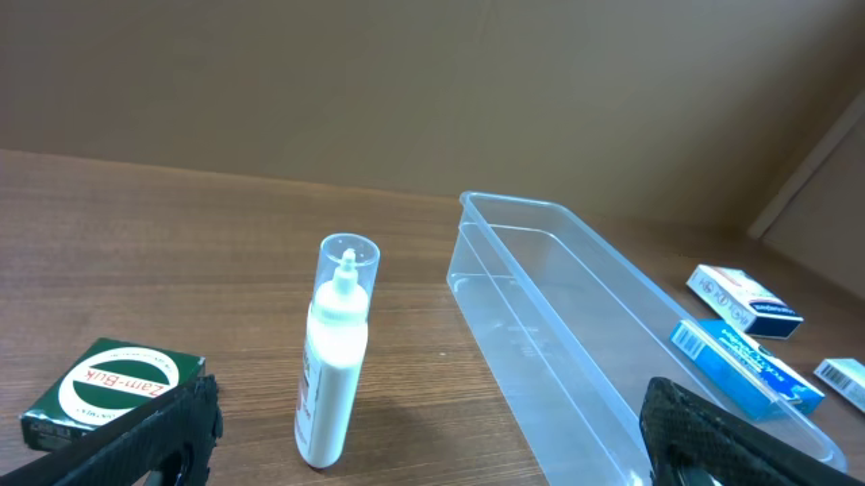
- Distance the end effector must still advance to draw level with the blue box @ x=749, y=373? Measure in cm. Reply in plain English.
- 15.4 centimetres.
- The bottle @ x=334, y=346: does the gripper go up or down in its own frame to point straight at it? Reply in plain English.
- To aim directly at the bottle @ x=334, y=346, the end effector must shift, in its own frame, down.
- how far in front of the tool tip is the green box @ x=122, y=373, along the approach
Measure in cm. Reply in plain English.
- Around 12.3 centimetres to go.
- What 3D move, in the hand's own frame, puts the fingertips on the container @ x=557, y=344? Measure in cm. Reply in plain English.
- In the end effector's own frame, reaching the container @ x=557, y=344 takes a move of 8.1 centimetres to the right, 11.3 centimetres down and 15.8 centimetres forward.
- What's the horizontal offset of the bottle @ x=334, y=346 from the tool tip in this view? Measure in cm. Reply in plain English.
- About 4.8 centimetres to the left.
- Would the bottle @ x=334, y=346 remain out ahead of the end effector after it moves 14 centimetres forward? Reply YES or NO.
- NO.
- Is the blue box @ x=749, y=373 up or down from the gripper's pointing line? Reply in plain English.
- For pointing at the blue box @ x=749, y=373, the required vertical shift in the gripper's frame is down.
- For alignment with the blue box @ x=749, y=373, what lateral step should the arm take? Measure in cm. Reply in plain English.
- 21.3 centimetres to the right, more or less.
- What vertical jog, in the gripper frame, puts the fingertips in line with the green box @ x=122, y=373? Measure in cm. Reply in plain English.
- The up/down move of the end effector in its own frame that lines it up with the green box @ x=122, y=373 is 10.6 centimetres down.
